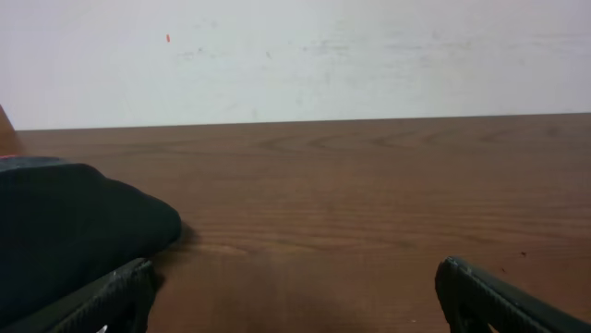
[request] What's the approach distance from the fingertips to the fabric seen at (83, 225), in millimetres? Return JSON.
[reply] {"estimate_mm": 112}
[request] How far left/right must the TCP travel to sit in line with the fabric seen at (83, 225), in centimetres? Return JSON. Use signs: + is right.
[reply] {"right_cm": -16.2}
